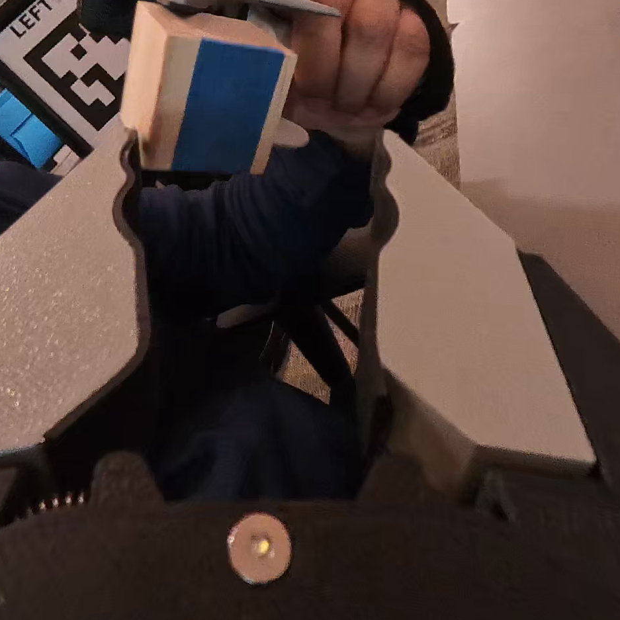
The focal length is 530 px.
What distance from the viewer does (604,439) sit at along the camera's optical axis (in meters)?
0.073

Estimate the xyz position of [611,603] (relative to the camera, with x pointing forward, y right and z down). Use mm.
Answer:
(57, 25, 24)

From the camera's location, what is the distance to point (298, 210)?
0.421 metres

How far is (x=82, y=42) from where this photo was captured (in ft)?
2.278

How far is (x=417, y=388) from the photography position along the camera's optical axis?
0.244ft

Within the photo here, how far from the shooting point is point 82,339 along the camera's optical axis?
0.075 meters

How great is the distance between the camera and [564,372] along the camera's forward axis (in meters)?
0.079

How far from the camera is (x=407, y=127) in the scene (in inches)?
11.01

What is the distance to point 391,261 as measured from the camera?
0.092 meters

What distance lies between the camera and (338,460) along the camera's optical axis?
17.30 inches
